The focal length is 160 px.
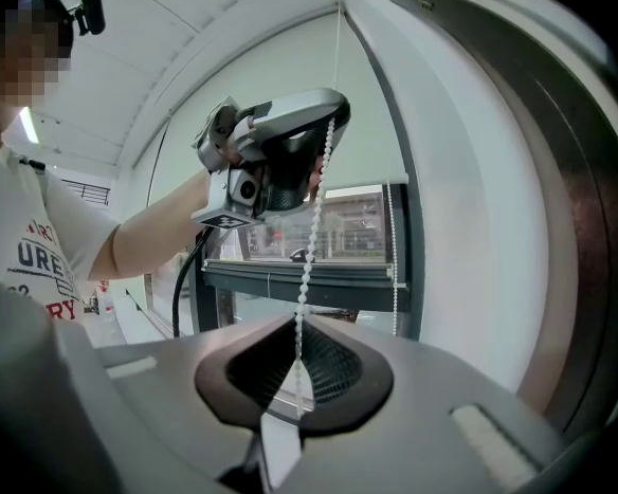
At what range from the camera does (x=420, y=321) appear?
0.331 meters

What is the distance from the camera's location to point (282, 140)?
0.131 meters

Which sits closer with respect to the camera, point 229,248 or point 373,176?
point 373,176

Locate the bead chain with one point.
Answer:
[314, 224]

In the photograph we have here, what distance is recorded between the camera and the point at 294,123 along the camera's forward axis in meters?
0.111

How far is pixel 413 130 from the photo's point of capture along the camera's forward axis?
12.72 inches

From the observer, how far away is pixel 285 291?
20.34 inches

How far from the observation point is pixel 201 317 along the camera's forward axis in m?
0.673

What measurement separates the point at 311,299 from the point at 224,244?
45.5cm

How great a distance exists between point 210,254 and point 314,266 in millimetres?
533

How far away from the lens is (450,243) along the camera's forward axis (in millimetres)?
302

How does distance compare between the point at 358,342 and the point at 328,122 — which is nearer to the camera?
the point at 358,342

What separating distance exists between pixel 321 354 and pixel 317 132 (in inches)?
7.02

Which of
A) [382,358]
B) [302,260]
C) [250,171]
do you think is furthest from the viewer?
[302,260]

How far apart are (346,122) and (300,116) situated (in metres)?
0.042

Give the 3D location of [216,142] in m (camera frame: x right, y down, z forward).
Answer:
(-0.096, -0.108, 0.131)

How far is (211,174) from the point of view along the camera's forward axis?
0.483 feet

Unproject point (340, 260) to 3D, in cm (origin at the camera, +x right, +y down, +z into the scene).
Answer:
(9.2, 4.1, 46.5)
